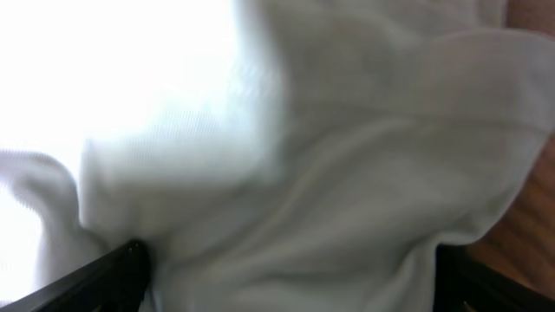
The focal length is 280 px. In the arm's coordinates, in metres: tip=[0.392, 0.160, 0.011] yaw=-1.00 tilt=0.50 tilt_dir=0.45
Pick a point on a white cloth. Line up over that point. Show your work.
White cloth: at (313, 133)
Going straight down, the gripper lands at: (276, 255)
Gap right in the picture ≈ 0.011 m
Gap up in the picture ≈ 0.042 m
Picture right, in the arm's axes = (cos(yaw), sin(yaw)) = (cos(-1.00), sin(-1.00)) = (0.540, -0.841)
Picture up, in the arm's axes = (-sin(yaw), cos(yaw)) = (0.841, 0.540)
Move = gap right × picture right + gap up × picture up = 0.011 × (0.540, -0.841) + 0.042 × (0.841, 0.540) = (0.041, 0.013) m
Target = tip + move = (0.392, 0.160) + (0.041, 0.013) = (0.433, 0.173) m
Length of the move = √(0.041² + 0.013²) = 0.043 m
Lined up already (within 0.02 m)? 0.043 ≥ 0.02, so no
